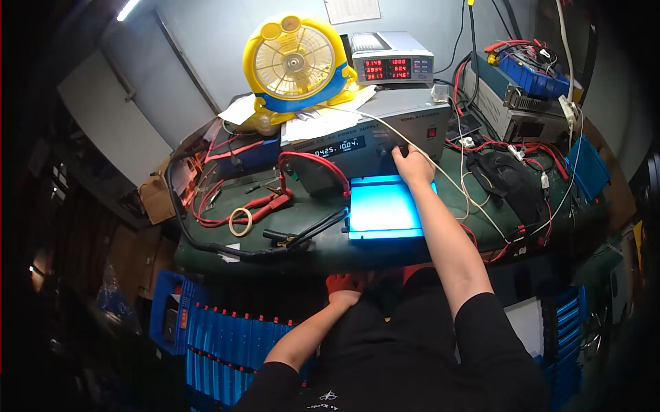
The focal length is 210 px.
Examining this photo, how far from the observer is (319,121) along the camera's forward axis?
0.47 m

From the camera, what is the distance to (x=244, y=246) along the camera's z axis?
1.944 feet

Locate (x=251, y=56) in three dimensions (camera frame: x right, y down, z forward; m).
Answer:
(-0.201, -0.342, 0.357)

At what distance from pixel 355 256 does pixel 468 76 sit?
3.022 feet

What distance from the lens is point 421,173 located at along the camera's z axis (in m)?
0.45

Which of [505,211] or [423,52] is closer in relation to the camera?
[423,52]

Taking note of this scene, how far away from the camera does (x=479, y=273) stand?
29.0 centimetres

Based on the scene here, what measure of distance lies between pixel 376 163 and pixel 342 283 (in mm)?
386

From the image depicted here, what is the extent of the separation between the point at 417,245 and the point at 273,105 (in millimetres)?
529

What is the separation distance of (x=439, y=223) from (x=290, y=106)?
17.44 inches

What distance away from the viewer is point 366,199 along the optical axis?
527mm

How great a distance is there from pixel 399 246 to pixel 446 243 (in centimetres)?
19.1

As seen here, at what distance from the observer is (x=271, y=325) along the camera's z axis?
70.4 centimetres

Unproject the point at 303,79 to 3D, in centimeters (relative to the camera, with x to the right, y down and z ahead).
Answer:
(-10.3, -35.9, 50.7)

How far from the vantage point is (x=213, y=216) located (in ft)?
2.26

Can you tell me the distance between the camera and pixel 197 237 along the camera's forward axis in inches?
26.15

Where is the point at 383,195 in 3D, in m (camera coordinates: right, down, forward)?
(0.110, -0.029, 0.528)

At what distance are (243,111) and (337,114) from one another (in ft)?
1.13

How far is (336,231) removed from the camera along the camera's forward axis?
548mm
